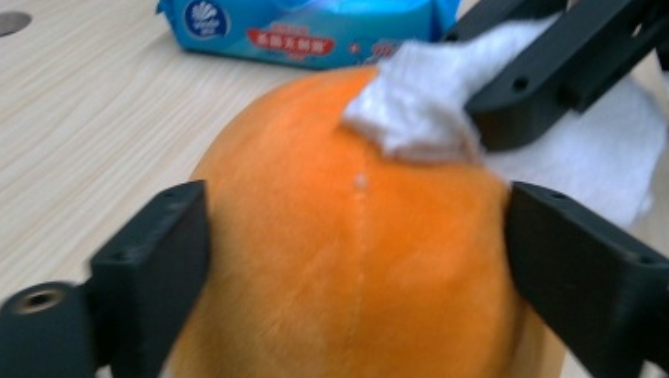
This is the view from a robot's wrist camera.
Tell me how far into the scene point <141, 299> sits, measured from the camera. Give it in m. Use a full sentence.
From where the picture was taken, point <141, 299> is about 0.06 m away.

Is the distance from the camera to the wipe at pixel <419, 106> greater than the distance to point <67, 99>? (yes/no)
No

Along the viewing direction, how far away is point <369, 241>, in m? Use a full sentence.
From the lens, point <369, 241> is about 0.08 m away.

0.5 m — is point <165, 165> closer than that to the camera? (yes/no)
Yes

